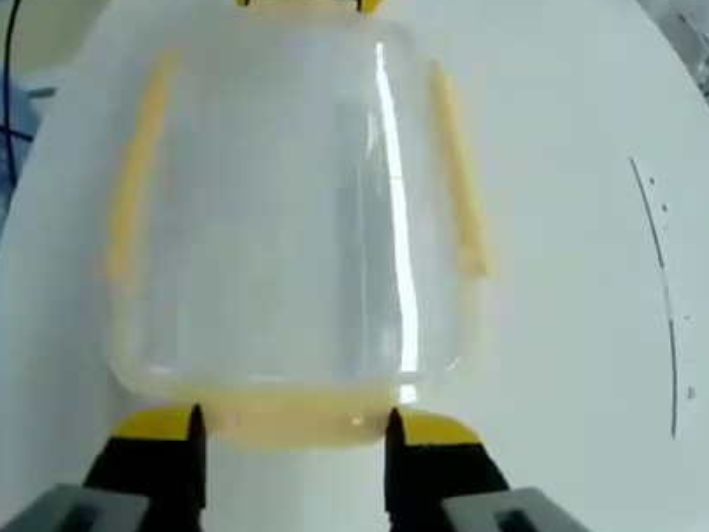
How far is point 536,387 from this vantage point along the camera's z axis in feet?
0.702

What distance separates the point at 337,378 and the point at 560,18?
57.1 cm

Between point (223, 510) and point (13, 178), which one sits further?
point (13, 178)

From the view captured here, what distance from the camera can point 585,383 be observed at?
8.78 inches

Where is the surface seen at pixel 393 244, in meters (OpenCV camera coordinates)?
(0.023, -0.012, 0.211)

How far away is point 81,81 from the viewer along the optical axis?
0.696 feet

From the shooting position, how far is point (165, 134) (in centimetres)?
21.1

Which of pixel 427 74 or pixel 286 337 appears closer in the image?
pixel 286 337

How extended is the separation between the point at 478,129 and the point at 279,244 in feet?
0.607

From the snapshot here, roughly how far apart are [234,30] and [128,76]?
0.097 metres

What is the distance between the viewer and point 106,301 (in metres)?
0.174

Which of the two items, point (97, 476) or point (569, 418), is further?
point (569, 418)

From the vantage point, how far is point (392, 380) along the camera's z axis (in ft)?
0.614

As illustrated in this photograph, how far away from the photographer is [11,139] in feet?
0.682

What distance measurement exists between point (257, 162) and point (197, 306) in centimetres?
9.4

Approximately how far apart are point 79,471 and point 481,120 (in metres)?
0.370

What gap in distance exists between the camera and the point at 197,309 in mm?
170

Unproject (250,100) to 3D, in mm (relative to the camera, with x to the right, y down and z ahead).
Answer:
(-70, -116, 233)

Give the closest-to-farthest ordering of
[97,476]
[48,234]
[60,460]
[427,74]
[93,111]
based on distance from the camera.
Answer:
[97,476]
[60,460]
[48,234]
[93,111]
[427,74]

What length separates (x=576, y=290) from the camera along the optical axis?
0.243 m

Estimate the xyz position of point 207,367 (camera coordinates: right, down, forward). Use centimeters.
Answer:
(-6.9, 5.0, 16.4)

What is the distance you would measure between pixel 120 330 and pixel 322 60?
24.4 centimetres

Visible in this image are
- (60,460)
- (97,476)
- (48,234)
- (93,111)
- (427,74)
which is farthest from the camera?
(427,74)
